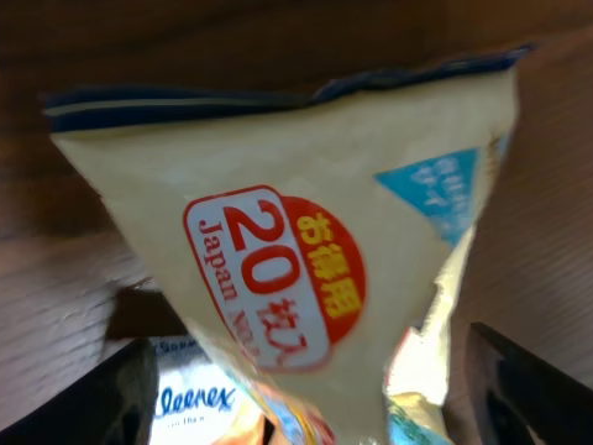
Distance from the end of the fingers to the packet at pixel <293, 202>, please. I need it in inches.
1.6 in.

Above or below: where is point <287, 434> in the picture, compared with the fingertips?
Below.

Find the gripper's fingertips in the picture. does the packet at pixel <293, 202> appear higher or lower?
Higher.

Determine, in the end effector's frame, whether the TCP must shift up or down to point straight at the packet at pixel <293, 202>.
Up.

